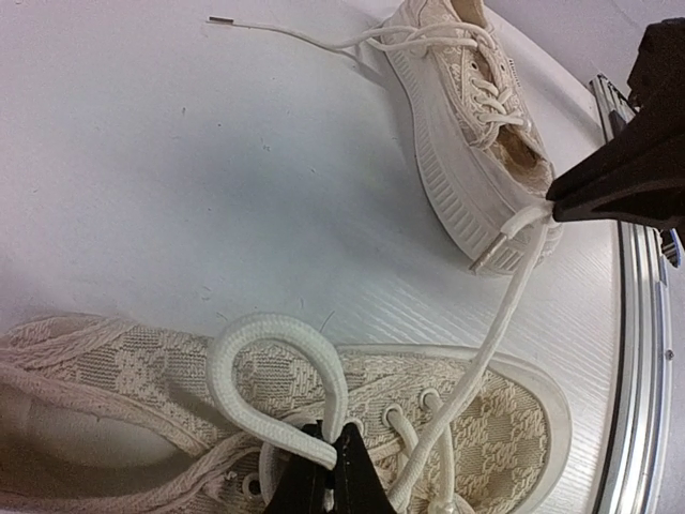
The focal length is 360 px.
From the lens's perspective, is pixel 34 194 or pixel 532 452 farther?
pixel 34 194

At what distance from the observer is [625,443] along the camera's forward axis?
0.19 m

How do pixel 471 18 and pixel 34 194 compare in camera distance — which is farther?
pixel 471 18

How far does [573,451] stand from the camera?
0.606ft

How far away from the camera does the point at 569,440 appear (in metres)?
0.13

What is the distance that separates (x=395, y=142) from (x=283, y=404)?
187 mm

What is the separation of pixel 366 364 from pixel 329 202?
0.10 metres

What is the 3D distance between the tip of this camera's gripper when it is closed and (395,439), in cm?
2.7

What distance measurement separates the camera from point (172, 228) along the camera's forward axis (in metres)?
0.16

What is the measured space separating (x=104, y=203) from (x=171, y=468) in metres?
0.13

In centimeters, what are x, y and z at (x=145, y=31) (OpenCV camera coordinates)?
(-13.6, -15.8, 20.7)

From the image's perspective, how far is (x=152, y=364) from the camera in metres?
0.08

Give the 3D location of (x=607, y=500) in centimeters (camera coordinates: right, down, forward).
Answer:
(20.1, 18.3, 16.9)

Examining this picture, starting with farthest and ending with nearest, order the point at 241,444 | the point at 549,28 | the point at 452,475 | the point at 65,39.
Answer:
the point at 549,28 > the point at 65,39 > the point at 452,475 > the point at 241,444

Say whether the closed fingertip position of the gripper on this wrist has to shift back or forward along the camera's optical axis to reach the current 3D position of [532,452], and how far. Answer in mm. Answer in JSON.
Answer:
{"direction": "forward", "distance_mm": 27}

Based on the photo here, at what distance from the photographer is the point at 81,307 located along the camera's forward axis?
0.13 metres

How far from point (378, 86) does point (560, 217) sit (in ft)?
0.60

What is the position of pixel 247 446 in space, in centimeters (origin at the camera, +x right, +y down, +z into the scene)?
(-2.2, 5.1, 8.5)

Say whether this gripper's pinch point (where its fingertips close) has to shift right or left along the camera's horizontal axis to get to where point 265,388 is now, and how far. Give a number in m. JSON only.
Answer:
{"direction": "left", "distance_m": 0.019}

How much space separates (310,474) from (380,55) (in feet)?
0.98

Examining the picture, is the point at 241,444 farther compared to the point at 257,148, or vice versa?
the point at 257,148

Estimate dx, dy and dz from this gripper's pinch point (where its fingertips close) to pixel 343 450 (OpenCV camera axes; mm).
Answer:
(2, -6, -18)

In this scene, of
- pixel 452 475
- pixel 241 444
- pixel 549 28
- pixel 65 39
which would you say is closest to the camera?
pixel 241 444

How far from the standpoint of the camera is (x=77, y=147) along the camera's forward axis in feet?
0.52

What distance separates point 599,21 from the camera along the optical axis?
39.0 centimetres

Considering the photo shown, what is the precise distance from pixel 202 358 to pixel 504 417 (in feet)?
0.40

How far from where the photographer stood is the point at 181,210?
16.7 centimetres
